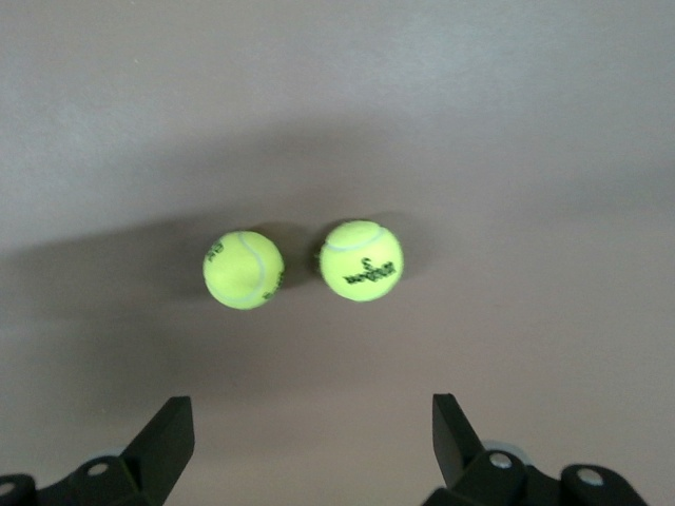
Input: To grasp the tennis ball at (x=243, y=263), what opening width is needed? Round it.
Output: Around 6 centimetres across.
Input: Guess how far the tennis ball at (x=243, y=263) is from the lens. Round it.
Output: The depth is 33 centimetres.
